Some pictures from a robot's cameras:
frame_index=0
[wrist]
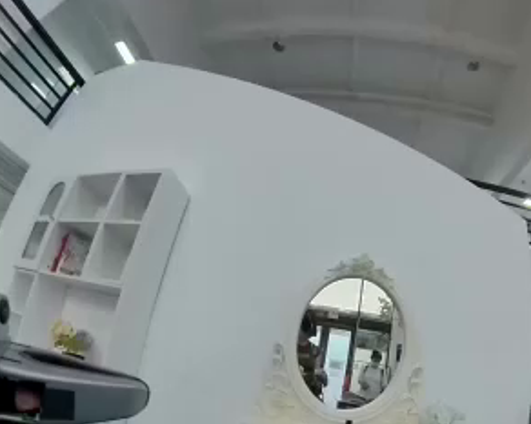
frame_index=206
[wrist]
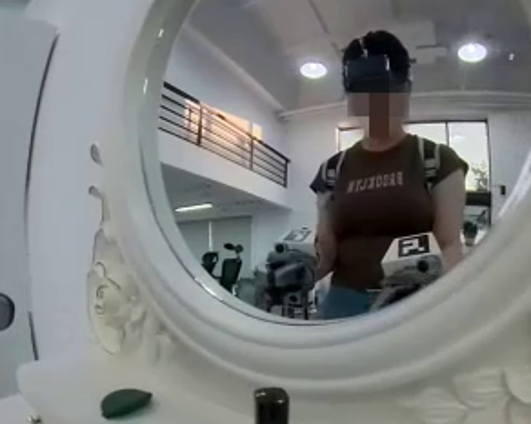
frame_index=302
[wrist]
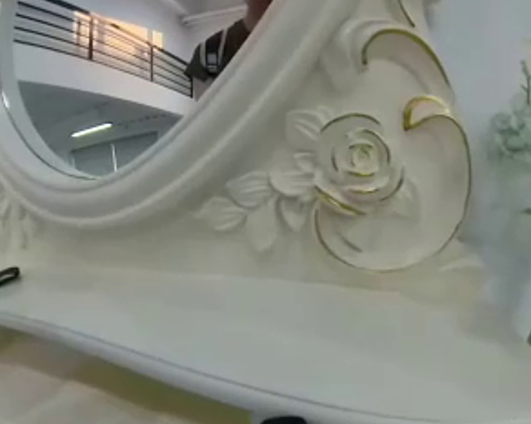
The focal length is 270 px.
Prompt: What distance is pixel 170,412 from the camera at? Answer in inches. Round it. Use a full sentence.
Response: In camera coordinates, pixel 170,412 has a depth of 7 inches.

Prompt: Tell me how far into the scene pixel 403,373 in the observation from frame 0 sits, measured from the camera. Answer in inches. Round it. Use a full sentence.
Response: From the lens, pixel 403,373 in the observation from frame 0 is about 34 inches away.

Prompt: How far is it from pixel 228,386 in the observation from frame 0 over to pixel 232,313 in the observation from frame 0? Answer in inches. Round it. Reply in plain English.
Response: Straight-line distance, pixel 228,386 in the observation from frame 0 to pixel 232,313 in the observation from frame 0: 13 inches.

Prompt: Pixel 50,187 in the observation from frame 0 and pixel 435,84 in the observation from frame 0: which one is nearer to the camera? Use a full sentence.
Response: Checking pixel 50,187 in the observation from frame 0 against pixel 435,84 in the observation from frame 0, the one with less depth is pixel 50,187 in the observation from frame 0.

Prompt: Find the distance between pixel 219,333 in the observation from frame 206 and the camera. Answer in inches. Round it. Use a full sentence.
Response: The camera is separated from pixel 219,333 in the observation from frame 206 by 9 inches.

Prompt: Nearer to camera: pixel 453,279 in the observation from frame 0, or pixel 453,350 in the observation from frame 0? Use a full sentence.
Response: Depth-wise, of pixel 453,279 in the observation from frame 0 and pixel 453,350 in the observation from frame 0, the nearer is pixel 453,350 in the observation from frame 0.

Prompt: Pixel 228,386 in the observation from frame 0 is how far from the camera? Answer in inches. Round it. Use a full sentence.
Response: The depth of pixel 228,386 in the observation from frame 0 is 39 inches.

